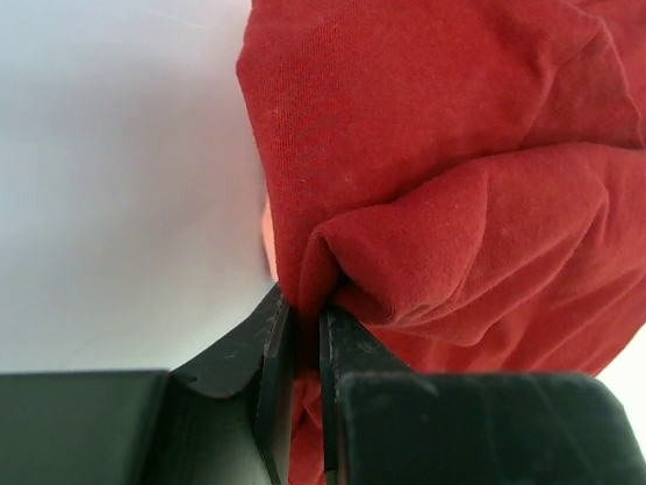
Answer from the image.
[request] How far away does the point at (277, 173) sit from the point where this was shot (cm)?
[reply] It's 12.5 centimetres away.
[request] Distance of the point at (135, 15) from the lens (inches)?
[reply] Its depth is about 7.8 inches.
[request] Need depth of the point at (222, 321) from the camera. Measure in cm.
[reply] Its depth is about 31.7 centimetres.
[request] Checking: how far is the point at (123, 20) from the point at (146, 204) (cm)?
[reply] Close to 8.4 centimetres.
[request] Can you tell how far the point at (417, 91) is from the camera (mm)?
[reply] 148 millimetres.
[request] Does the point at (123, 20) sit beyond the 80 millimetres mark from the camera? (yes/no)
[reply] Yes.
